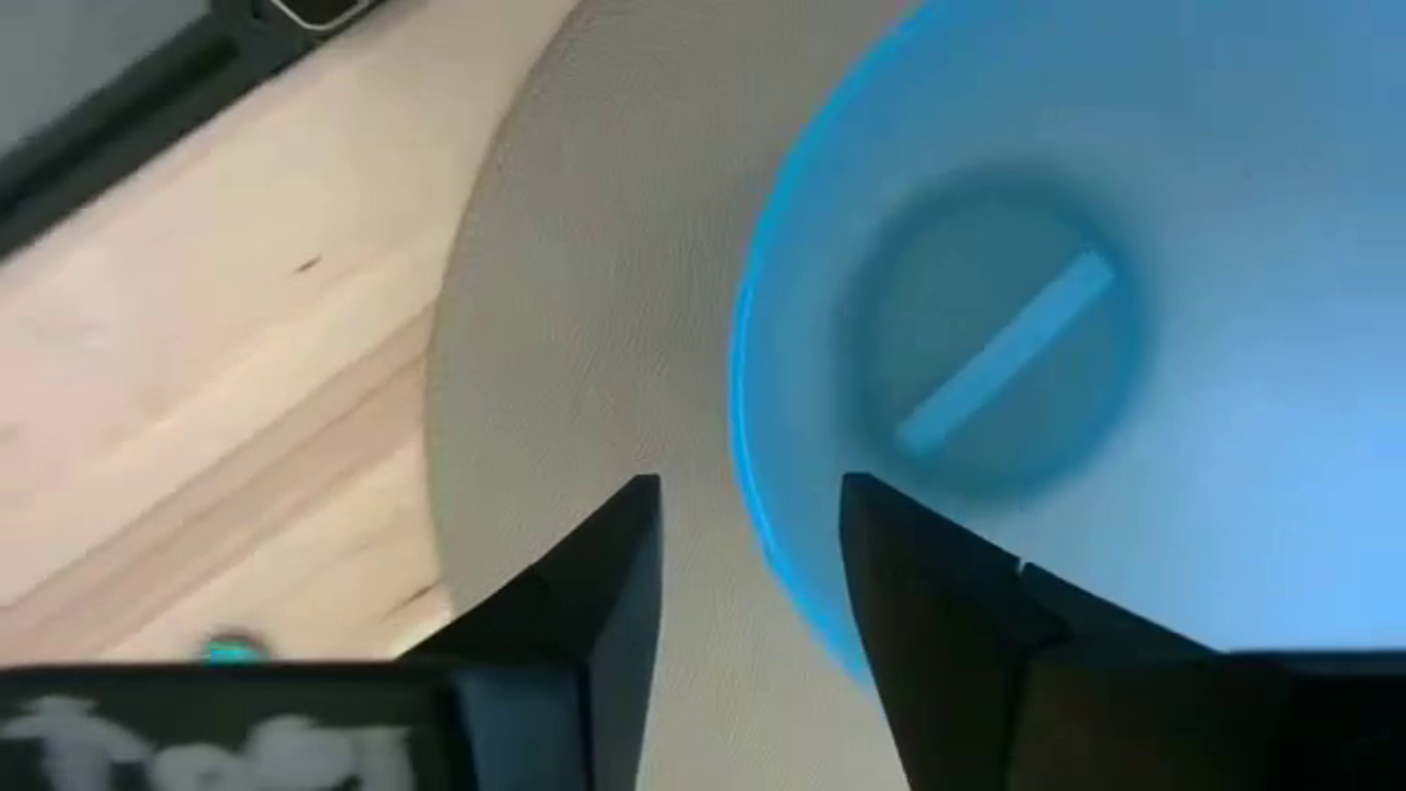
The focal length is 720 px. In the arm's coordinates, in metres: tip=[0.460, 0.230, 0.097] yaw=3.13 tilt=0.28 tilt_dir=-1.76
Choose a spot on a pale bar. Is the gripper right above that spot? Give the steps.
Pale bar: pixel (1013, 350)
Spot straight below the gripper: (719, 426)
Error right in the image ≈ 0.084 m
Error up in the image ≈ 0.021 m
Image right, in the arm's axes = (cos(yaw), sin(yaw)) = (cos(3.13), sin(3.13)) = (-1.000, 0.012)
Image up, in the arm's axes = (-sin(yaw), cos(yaw)) = (-0.012, -1.000)
Move = error right × image right + error up × image up = 0.084 × (-1.000, 0.012) + 0.021 × (-0.012, -1.000) = (-0.084, -0.020) m
New position = tip + move = (0.460, 0.230) + (-0.084, -0.020) = (0.376, 0.210) m
Length of the move = √((-0.084)² + (-0.020)²) = 0.086 m
Lined up (within 0.02 m)? 0.086 ≥ 0.02, so no
